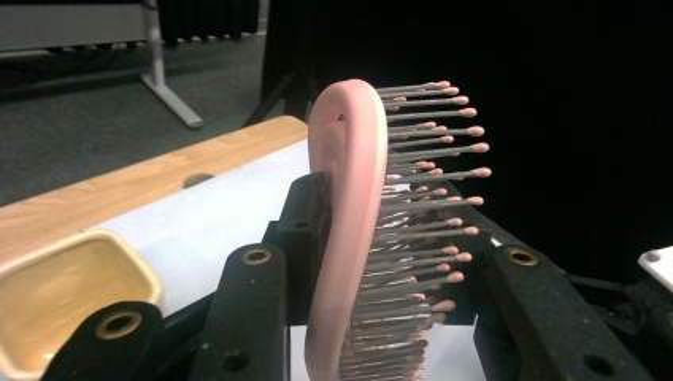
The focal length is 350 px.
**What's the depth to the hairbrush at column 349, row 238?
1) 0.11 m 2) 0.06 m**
2)

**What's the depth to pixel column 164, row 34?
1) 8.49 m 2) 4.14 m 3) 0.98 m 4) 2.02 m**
4)

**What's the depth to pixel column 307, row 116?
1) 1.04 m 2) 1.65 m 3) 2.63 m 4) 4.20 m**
2)

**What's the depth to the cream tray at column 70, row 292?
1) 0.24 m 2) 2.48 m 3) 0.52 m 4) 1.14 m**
1)

